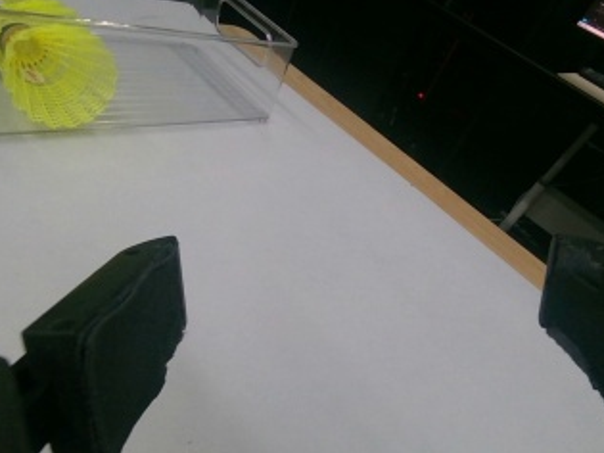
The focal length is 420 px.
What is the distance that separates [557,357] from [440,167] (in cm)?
141.0

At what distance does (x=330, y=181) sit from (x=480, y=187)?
4.553 feet

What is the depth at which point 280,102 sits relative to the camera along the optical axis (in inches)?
17.58

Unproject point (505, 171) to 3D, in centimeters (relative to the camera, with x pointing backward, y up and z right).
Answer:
(-150.0, 20.3, 75.6)

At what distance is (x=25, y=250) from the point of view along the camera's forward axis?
0.21m

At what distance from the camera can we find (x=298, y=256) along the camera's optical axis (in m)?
0.28

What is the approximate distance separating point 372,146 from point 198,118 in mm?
220

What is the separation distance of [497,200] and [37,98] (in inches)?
62.73

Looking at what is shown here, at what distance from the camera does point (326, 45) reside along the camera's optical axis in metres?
1.47

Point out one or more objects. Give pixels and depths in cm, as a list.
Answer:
- yellow shuttlecock (50, 58): 24.9 cm
- bin (238, 62): 32.9 cm

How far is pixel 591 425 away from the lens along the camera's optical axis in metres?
0.26

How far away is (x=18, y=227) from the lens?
221 mm

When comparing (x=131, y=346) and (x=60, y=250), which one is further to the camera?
(x=60, y=250)

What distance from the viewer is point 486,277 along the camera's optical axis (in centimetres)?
34.5

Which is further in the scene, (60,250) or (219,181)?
(219,181)

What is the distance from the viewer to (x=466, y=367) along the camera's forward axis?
26.1cm

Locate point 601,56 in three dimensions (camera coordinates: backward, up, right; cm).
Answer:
(-120.9, 51.9, 91.4)

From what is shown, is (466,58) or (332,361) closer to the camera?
(332,361)
